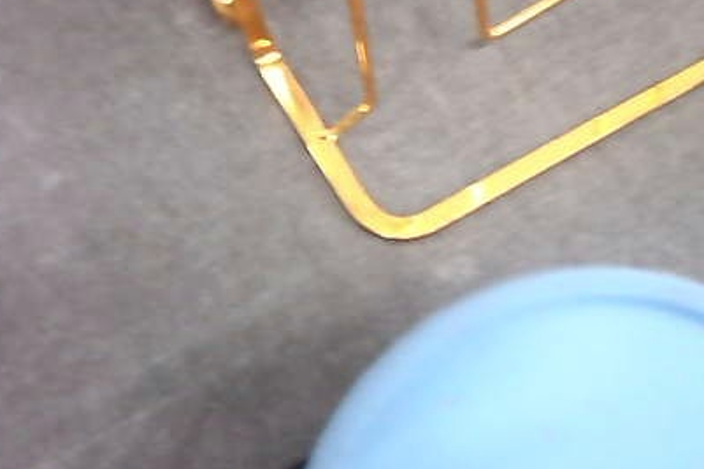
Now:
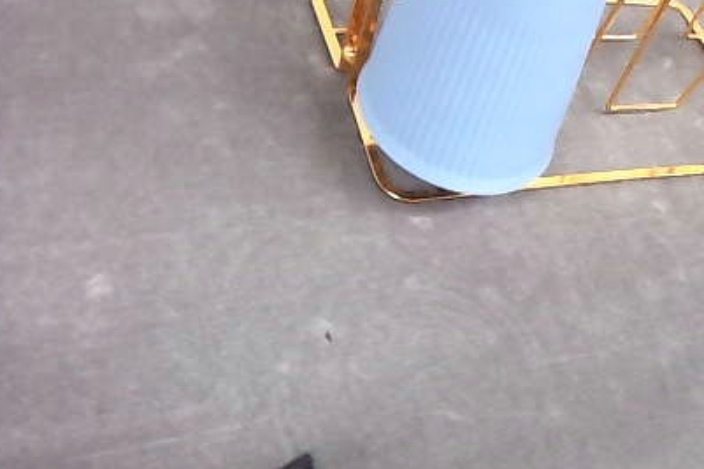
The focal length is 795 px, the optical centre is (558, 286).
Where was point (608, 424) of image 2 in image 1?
out of view
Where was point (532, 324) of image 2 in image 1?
hidden
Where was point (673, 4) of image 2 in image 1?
out of view
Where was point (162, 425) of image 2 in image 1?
out of view
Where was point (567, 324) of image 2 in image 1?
out of view
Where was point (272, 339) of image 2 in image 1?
out of view
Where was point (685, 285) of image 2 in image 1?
out of view
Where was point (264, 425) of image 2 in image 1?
out of view
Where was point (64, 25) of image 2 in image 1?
out of view
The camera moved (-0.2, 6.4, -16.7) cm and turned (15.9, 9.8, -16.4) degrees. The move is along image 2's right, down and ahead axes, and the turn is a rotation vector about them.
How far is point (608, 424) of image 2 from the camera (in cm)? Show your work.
Same point in image 1: out of view, so can't triangulate
Depth by eye ≈ 33.0 cm
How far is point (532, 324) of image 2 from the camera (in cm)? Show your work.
Same point in image 1: hidden, so can't triangulate
Depth by eye ≈ 34.1 cm
